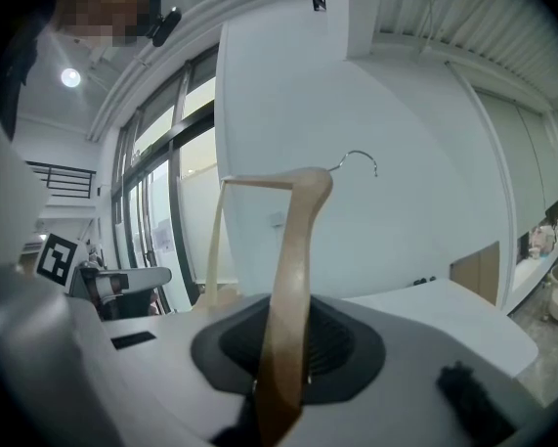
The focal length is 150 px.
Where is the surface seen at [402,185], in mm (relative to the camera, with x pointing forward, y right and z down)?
(689, 723, -225)

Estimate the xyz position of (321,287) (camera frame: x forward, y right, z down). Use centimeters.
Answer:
(85.3, 25.6, 39.6)

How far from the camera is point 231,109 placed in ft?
3.487

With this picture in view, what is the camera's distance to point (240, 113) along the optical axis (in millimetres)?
1028

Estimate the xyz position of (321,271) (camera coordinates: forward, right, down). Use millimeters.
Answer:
(853, 252, 293)

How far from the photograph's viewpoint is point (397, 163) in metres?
0.693

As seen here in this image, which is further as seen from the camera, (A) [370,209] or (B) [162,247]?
(B) [162,247]

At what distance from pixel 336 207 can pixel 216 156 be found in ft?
3.248

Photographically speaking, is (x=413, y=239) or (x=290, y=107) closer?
(x=413, y=239)

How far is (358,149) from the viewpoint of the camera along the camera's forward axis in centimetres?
76.6

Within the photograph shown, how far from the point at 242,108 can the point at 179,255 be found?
167.3 cm

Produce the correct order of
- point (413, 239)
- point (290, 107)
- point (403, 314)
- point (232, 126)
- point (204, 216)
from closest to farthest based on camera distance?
1. point (403, 314)
2. point (413, 239)
3. point (290, 107)
4. point (232, 126)
5. point (204, 216)

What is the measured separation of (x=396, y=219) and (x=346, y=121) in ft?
2.269

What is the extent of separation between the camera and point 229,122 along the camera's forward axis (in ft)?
3.487

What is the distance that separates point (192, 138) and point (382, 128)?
2.071 meters

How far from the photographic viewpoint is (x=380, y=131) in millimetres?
714

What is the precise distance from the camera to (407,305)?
1.547 ft

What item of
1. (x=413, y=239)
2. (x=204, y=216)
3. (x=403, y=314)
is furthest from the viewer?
(x=204, y=216)

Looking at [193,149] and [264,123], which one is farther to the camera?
[193,149]

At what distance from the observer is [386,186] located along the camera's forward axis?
721 mm

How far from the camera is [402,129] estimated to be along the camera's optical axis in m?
0.666

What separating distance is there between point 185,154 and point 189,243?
1144mm

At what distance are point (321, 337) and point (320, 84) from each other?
1.358 m
